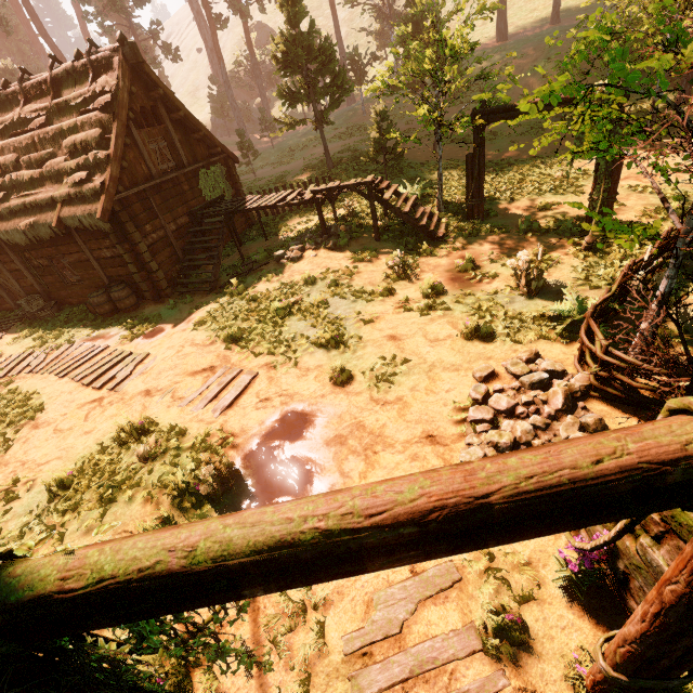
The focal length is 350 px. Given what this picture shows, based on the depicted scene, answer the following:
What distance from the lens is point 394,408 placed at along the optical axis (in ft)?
20.9

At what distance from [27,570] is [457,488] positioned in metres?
1.68

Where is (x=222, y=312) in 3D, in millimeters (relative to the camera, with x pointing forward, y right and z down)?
(10602, -3793, -1044)

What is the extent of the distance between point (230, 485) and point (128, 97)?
1405 centimetres

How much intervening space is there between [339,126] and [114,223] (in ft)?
96.1

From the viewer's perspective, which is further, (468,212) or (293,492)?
(468,212)

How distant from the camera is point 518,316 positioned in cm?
767

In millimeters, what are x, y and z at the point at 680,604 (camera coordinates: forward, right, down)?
(1829, 1763, 1363)

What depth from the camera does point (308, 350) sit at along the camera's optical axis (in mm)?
8367

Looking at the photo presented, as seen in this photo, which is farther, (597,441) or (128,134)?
(128,134)

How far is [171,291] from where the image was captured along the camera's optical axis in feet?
44.7

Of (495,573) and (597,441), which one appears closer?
(597,441)

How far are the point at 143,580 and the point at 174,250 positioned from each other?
49.9 ft

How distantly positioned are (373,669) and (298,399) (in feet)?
14.4

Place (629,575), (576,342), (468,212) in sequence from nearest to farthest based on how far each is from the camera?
(629,575), (576,342), (468,212)

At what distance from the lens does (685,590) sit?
1.75 metres

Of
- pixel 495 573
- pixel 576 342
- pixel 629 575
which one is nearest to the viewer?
pixel 629 575

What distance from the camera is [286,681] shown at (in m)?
3.68

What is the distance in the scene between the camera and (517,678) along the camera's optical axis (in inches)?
132

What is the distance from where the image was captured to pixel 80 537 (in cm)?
552

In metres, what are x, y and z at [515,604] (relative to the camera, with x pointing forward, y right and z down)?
(3.81, 1.86, 2.84)

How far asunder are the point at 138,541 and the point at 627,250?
1192 centimetres

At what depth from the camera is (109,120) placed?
11.8 metres
